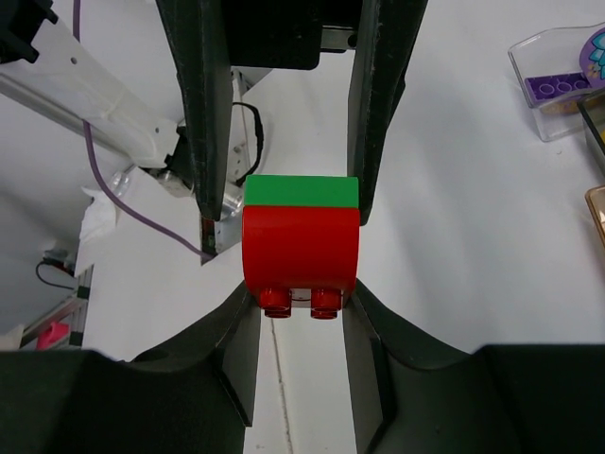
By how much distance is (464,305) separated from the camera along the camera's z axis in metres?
0.357

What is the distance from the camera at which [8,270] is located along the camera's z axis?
4.304 feet

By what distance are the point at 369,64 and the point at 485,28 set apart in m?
0.454

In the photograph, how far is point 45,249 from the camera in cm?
126.3

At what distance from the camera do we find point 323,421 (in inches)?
15.74

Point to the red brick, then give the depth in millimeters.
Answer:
[301, 248], 101 millimeters

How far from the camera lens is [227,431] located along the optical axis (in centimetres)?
8.0

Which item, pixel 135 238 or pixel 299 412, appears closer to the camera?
pixel 299 412

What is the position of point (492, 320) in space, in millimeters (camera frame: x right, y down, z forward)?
(168, 81, 337)

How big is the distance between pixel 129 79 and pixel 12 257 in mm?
882

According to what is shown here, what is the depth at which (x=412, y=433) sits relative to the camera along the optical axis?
0.199 ft

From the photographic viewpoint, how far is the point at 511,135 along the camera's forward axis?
1.279 feet

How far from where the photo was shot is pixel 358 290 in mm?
125

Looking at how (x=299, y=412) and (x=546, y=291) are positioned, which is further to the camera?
(x=299, y=412)

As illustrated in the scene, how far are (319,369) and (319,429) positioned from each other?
0.204 ft

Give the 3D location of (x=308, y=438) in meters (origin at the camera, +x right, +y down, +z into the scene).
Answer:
(-0.001, 0.225, 0.402)

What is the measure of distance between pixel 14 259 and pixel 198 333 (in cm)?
154.9

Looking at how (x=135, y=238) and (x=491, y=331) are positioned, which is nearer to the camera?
(x=491, y=331)
